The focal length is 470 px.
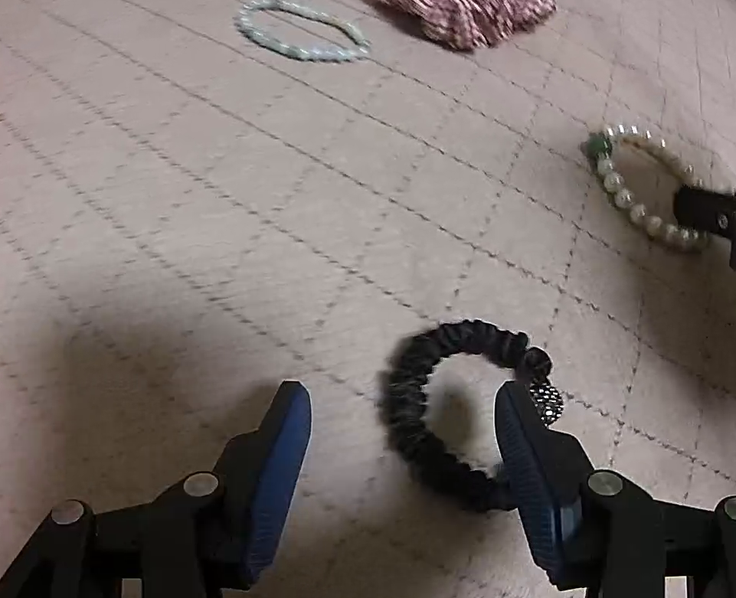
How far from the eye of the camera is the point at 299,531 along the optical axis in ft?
0.387

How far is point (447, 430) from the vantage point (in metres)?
0.134

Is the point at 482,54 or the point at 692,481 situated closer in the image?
the point at 692,481

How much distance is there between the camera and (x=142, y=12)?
209mm

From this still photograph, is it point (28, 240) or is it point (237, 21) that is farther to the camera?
point (237, 21)

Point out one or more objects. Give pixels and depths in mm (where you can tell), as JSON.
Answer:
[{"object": "pink quilted cushion", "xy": [179, 187], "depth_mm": 164}, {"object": "black hair tie", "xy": [453, 409]}]

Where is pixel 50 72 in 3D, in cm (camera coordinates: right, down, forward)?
(-17.1, -11.5, 18.5)

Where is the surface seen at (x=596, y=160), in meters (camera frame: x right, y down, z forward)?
(0.103, -0.062, 0.189)

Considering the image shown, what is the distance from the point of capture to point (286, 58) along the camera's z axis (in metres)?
0.200

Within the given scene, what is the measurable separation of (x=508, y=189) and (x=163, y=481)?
161 millimetres

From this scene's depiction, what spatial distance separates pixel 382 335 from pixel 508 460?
0.062 meters

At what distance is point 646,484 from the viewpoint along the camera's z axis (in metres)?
0.128

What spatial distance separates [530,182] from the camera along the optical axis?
18.0cm

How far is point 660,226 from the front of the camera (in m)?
0.172

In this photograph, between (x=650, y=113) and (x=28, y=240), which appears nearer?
(x=28, y=240)

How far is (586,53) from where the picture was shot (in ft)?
0.742

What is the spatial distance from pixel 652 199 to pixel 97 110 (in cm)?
25.8

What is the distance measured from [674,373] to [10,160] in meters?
0.291
